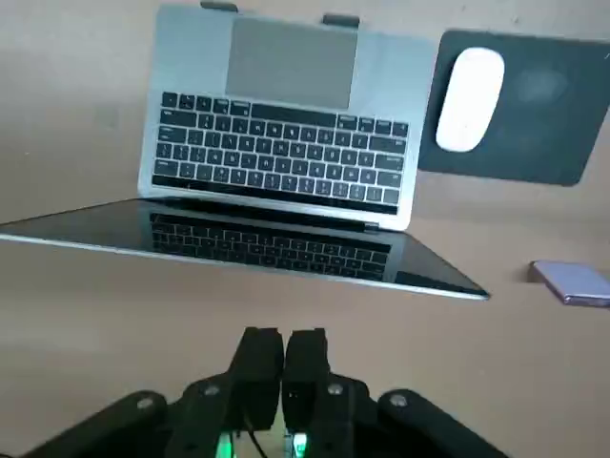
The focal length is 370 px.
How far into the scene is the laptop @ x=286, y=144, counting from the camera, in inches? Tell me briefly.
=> The laptop @ x=286, y=144 lies at roughly 15.9 in from the camera.
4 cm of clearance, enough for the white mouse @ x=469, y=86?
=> No
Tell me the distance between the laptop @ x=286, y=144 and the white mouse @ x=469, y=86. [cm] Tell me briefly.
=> Straight-line distance, the laptop @ x=286, y=144 to the white mouse @ x=469, y=86: 21.7 cm.
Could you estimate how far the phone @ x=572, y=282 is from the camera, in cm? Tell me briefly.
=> From the viewpoint of this photo, the phone @ x=572, y=282 is 46.2 cm away.
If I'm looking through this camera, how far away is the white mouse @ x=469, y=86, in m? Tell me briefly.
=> The estimated depth of the white mouse @ x=469, y=86 from the camera is 0.412 m.
